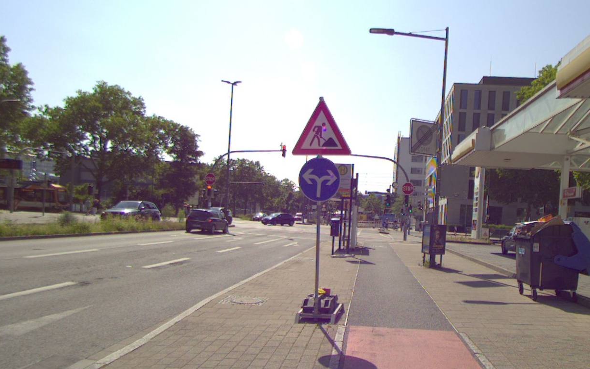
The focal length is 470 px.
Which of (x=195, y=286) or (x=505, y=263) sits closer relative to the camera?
(x=195, y=286)

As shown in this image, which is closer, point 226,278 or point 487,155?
point 226,278

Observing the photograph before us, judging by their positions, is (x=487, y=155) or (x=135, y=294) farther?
(x=487, y=155)

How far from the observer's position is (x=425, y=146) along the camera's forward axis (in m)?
15.0

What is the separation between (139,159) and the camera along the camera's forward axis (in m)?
75.5

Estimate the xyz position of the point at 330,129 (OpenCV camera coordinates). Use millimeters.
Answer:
(501, -725, 6579)

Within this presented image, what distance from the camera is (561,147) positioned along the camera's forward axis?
22.5 meters

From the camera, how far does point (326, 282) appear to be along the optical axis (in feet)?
31.9

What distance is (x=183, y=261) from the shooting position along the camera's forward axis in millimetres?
13217

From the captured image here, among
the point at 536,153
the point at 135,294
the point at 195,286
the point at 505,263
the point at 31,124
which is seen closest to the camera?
the point at 135,294

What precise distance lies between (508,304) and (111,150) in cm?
7179

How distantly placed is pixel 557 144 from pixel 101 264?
69.0 ft

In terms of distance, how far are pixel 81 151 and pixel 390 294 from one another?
7233 centimetres

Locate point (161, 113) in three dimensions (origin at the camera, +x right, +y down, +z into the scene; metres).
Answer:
(-22.17, -11.32, 83.13)

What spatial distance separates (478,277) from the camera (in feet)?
36.5

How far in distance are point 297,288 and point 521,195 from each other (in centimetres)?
6778

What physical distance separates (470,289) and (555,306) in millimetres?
1887

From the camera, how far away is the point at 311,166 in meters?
6.66

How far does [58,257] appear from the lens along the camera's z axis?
1221 centimetres

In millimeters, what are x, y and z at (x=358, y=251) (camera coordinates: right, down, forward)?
(2458, 2487, 17857)

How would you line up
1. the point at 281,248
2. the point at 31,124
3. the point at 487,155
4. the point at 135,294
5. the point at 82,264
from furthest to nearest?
the point at 31,124 → the point at 487,155 → the point at 281,248 → the point at 82,264 → the point at 135,294

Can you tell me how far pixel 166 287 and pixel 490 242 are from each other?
24.5m

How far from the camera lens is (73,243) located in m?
15.7
